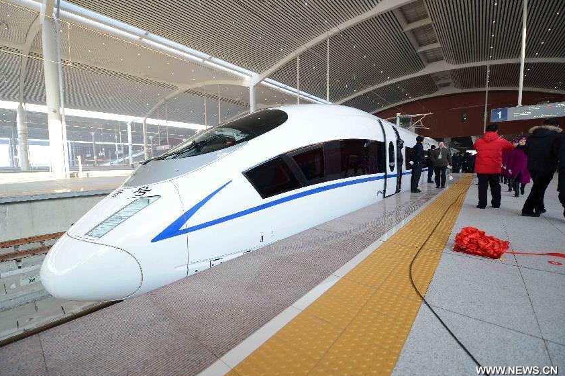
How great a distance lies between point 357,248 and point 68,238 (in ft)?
8.60

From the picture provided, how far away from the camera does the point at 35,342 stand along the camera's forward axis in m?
1.58

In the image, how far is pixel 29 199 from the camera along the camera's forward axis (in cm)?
550

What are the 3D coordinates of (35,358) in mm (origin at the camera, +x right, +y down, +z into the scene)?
(-1373, 950, 1440)

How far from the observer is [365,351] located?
4.48ft

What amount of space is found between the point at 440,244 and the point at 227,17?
14.0 metres

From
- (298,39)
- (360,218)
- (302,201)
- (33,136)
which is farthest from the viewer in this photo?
(33,136)

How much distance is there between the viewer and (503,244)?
265cm

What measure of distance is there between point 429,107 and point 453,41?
1340 centimetres

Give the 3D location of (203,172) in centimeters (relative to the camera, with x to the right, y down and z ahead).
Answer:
(-74, -14, 244)

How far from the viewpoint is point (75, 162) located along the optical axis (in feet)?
62.7

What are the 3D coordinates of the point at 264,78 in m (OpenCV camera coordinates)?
(-1.32, -8.05, 19.19)

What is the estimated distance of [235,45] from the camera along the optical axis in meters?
15.3

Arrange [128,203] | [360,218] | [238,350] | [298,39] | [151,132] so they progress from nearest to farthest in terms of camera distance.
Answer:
[238,350] → [128,203] → [360,218] → [298,39] → [151,132]

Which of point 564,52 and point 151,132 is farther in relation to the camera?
point 151,132

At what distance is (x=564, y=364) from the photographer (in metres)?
1.26

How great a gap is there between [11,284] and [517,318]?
19.6 feet

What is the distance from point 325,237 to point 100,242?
2.23m

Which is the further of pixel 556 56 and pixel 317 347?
pixel 556 56

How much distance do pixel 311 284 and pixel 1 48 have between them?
2314 cm

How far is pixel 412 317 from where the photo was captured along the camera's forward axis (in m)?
1.62

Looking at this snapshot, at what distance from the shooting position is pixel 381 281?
2.06 meters
